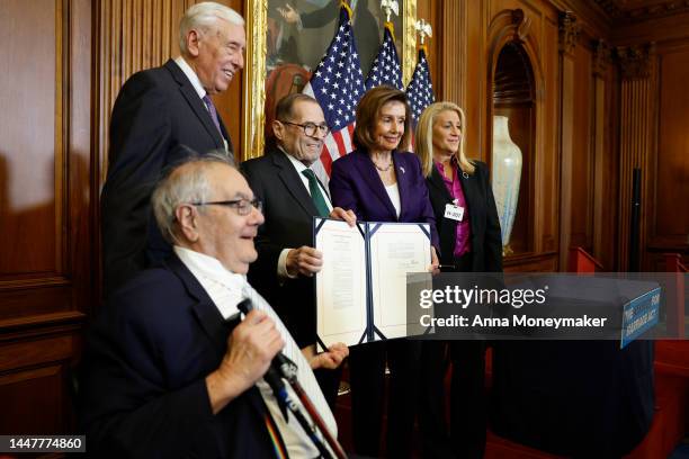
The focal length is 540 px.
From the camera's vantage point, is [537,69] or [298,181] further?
[537,69]

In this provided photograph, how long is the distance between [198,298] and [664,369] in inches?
144

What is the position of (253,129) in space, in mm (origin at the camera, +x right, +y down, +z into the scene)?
(-555, -610, 3338)

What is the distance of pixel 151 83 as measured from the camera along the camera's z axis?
1792mm

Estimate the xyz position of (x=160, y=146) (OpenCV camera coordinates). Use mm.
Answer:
(-585, -263, 1732)

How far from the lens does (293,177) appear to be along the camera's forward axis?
2240mm

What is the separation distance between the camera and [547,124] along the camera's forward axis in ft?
23.3

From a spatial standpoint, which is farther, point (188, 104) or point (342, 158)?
point (342, 158)

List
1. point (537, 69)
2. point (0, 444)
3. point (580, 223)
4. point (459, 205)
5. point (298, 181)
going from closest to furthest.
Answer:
point (0, 444), point (298, 181), point (459, 205), point (537, 69), point (580, 223)

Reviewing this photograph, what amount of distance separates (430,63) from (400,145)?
9.23 ft

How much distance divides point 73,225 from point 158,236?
1057 mm

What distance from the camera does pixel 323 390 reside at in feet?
7.39

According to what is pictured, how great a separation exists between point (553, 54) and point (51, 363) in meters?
6.90

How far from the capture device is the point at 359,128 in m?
2.42

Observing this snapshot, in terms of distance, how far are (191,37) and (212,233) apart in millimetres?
991

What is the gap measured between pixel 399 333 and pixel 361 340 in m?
0.20

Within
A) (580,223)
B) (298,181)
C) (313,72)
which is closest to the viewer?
(298,181)

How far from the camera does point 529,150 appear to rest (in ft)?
22.5

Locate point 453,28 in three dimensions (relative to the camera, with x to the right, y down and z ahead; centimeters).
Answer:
(103, -191, 519)

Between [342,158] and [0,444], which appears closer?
[0,444]

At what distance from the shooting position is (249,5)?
328 centimetres

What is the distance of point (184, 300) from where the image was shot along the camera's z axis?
123cm

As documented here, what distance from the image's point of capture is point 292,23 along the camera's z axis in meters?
3.55
